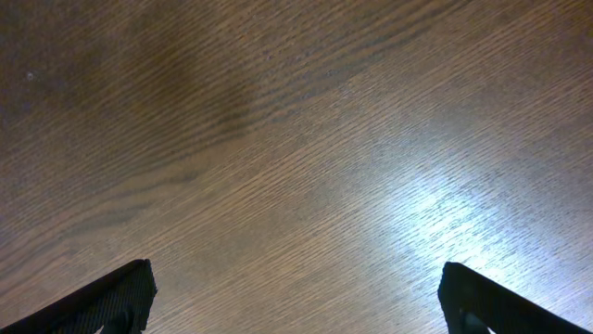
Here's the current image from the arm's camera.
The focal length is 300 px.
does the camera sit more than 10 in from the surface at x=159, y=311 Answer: No.
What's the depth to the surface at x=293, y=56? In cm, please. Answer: About 17.8 cm.
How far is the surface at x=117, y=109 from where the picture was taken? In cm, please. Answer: About 17.9 cm.
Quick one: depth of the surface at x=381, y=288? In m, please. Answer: About 0.212 m.
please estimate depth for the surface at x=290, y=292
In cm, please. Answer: About 20.9 cm.
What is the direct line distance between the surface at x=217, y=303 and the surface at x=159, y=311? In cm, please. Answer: About 4.0 cm.
